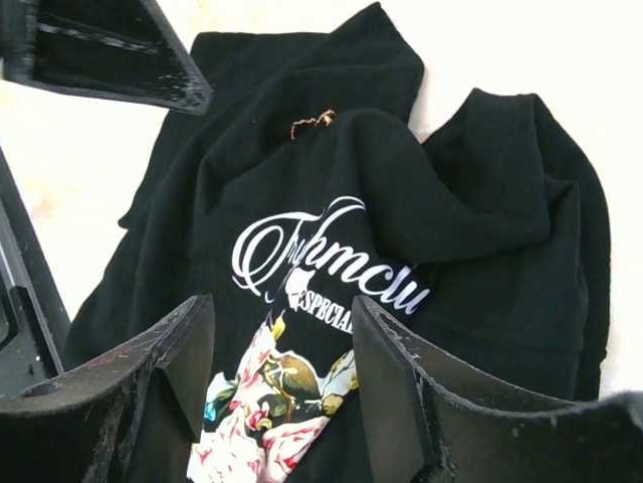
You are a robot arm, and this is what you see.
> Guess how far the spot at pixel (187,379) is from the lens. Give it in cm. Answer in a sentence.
The depth is 11.3 centimetres.
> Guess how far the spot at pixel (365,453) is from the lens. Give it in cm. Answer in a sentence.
The depth is 23.1 centimetres.
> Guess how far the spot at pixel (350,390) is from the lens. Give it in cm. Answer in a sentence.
The depth is 23.1 centimetres.
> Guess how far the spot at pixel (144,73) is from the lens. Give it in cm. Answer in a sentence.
The depth is 18.8 centimetres.
